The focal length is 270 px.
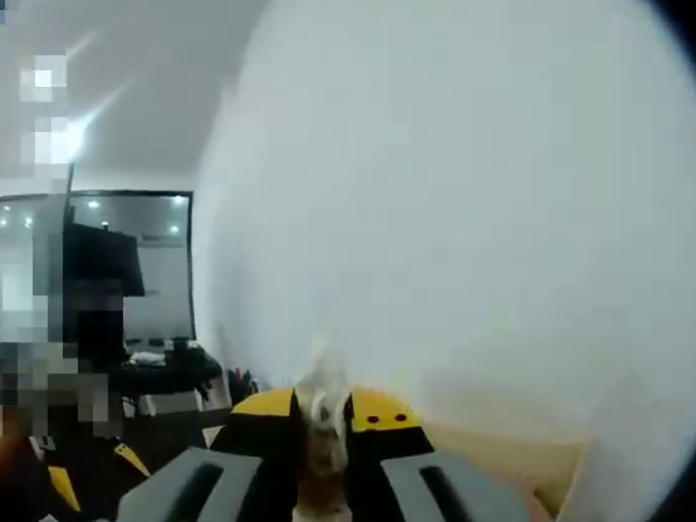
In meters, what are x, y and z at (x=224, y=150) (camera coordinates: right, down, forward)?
(-0.629, -0.579, 1.184)

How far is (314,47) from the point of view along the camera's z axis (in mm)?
464

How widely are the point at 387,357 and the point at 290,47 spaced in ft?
2.661

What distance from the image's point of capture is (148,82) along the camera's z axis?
3.487 ft

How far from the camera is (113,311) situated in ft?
2.952

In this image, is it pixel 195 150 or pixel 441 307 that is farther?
pixel 195 150

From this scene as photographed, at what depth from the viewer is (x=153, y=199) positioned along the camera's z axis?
87.71 inches

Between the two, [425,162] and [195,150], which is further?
[195,150]

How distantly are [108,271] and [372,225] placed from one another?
128.4 cm

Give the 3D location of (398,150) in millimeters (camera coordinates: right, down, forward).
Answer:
(63, -133, 299)

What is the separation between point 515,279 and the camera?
19.4 centimetres

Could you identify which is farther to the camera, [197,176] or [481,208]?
[197,176]

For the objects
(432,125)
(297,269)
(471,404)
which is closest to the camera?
(471,404)

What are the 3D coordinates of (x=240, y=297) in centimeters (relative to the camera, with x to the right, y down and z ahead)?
(-36.5, 12.5, 85.1)

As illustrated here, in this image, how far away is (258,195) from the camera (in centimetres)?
70.6

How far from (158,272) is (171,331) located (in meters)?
0.612

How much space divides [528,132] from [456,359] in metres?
0.223

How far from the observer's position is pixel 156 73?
1.029 metres

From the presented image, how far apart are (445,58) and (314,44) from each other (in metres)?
0.407

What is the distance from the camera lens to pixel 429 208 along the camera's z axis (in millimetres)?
269

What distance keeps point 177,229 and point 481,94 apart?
9.373 ft

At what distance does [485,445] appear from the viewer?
19.1cm

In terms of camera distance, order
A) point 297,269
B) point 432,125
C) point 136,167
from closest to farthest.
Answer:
point 432,125
point 297,269
point 136,167
